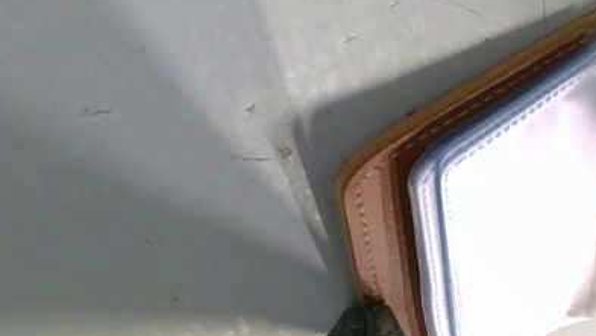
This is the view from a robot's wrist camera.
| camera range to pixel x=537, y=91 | 12.1 centimetres |
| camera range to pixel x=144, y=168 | 10.1 centimetres |
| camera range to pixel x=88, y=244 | 10.4 centimetres |
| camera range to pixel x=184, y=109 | 9.8 centimetres |
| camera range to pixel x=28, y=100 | 8.7 centimetres |
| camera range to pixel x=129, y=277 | 11.2 centimetres |
